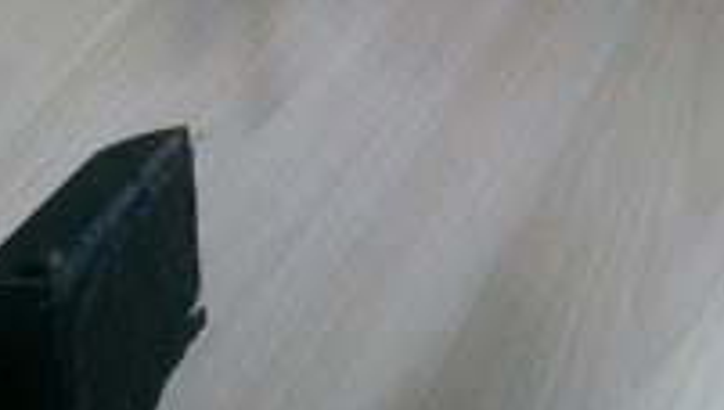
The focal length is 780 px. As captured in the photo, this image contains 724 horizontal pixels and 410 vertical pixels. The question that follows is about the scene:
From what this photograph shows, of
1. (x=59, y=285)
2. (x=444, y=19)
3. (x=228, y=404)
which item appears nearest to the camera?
(x=59, y=285)

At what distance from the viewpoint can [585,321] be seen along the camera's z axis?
17.3 cm

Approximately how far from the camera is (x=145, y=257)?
0.275ft

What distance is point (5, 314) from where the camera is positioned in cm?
6.8

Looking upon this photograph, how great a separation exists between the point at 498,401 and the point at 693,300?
5.2cm

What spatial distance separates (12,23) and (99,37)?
0.079 ft

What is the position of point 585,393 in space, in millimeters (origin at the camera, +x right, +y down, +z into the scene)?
(47, 39, 166)

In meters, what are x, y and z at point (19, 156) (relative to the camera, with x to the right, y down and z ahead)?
(-0.081, -0.012, 0.190)

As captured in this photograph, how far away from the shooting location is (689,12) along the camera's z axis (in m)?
0.222

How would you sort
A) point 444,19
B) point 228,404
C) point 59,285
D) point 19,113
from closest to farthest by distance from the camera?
point 59,285 → point 228,404 → point 19,113 → point 444,19

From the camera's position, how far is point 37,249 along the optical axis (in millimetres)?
72

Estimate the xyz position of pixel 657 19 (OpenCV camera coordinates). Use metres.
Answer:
(0.086, -0.054, 0.220)

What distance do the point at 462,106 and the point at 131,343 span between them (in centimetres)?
13.6

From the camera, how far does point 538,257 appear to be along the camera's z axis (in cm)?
18.1

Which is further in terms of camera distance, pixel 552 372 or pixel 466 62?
pixel 466 62

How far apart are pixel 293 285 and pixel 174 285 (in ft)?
0.276

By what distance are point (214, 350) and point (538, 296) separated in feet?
0.234

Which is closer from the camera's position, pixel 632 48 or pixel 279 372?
pixel 279 372

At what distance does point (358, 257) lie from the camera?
0.179 meters

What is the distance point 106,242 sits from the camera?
7.5cm

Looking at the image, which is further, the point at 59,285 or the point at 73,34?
the point at 73,34

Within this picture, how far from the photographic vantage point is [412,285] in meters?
0.177
